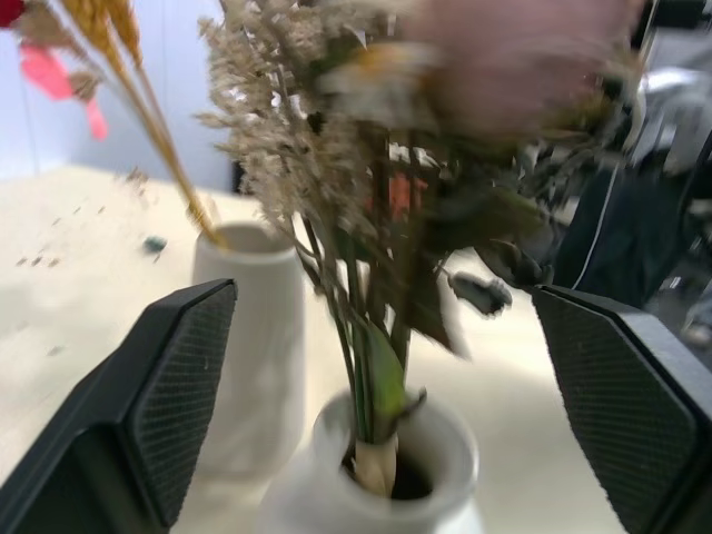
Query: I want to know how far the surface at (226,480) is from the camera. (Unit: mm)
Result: About 248 millimeters from the camera.
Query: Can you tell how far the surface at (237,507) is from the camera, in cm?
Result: About 23 centimeters.
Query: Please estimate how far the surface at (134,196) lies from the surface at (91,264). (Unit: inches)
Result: The distance is about 9 inches.
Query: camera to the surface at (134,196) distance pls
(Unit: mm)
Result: Roughly 638 millimeters.
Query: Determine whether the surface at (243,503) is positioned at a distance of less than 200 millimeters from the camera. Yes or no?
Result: no
